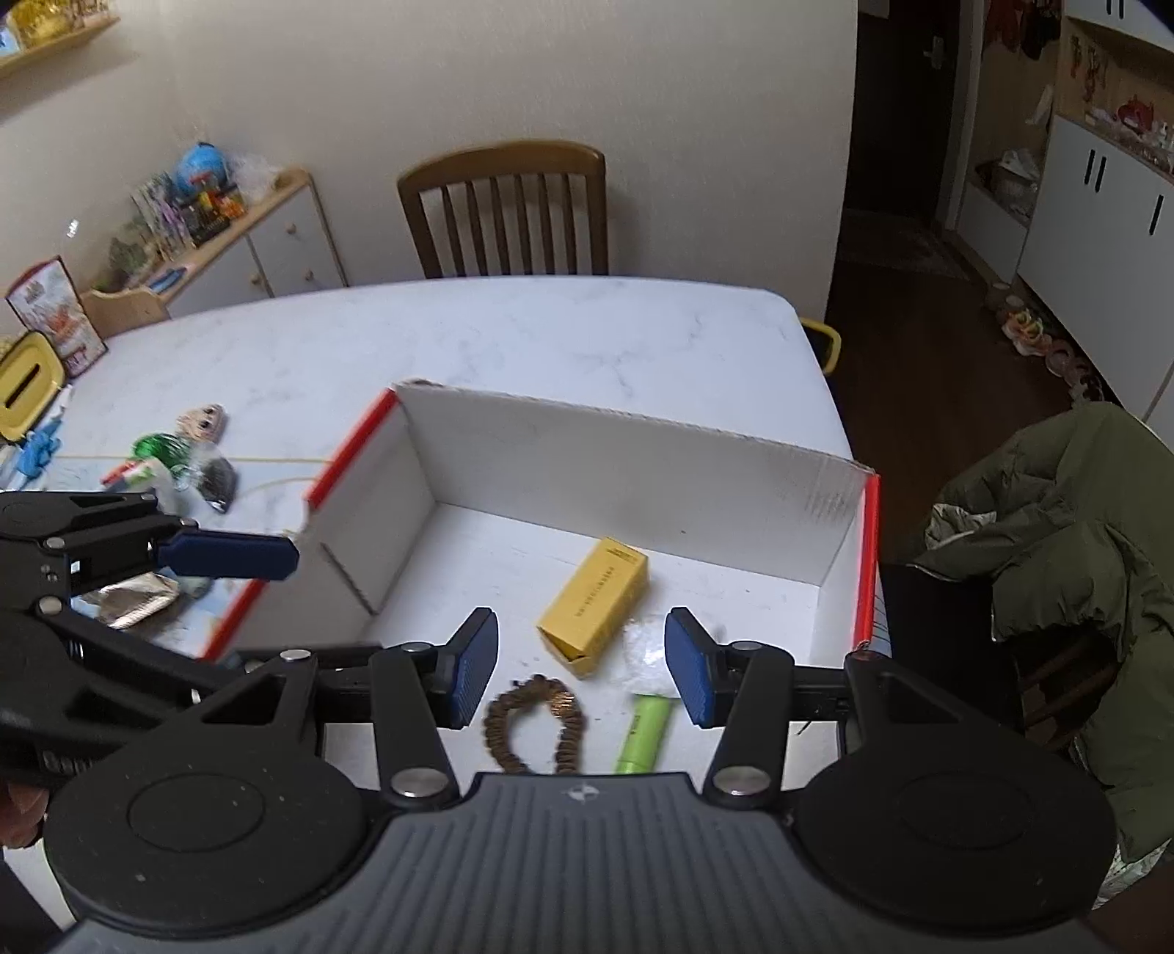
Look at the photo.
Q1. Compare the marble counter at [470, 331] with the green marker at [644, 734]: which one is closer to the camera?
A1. The green marker is nearer the lens.

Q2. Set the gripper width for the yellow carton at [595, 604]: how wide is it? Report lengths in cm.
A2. I'd estimate 4.1 cm.

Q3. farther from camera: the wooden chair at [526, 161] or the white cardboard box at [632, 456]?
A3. The wooden chair, it's more distant.

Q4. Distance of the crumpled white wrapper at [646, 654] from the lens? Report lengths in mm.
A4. Looks like 287 mm.

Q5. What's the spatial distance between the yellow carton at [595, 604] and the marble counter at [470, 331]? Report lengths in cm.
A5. approx 35.4 cm

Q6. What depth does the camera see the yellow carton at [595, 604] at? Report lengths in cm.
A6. About 29.2 cm.

